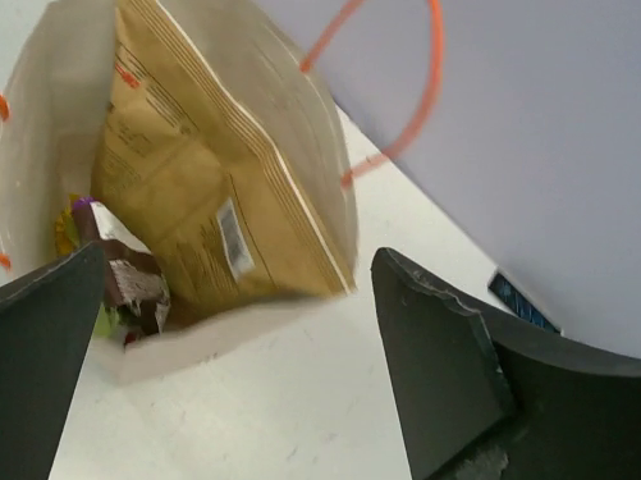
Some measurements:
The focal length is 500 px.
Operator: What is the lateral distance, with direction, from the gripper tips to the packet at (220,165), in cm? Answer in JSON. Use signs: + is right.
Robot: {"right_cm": -1.7}
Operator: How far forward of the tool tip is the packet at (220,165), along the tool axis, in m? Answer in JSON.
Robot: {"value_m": 0.119}
